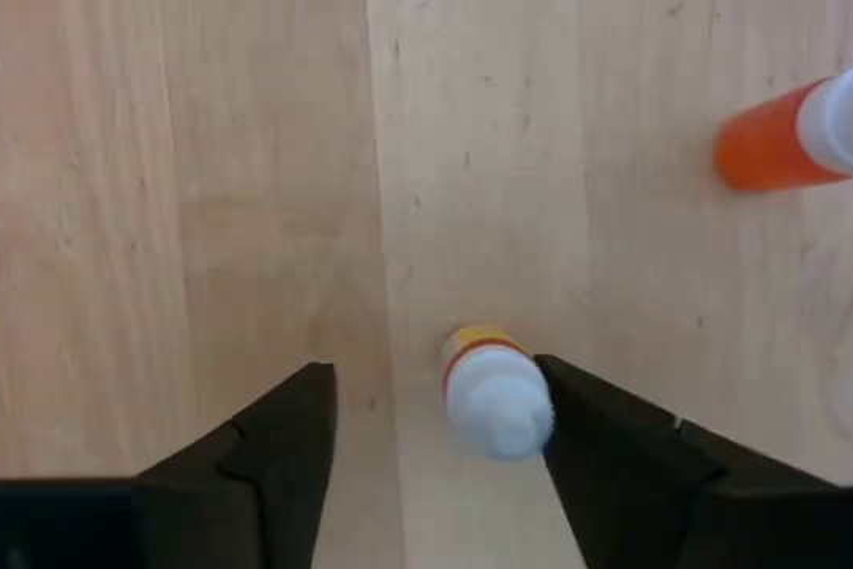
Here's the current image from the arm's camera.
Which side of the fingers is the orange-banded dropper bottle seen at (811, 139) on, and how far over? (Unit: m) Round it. Right: 0.06 m
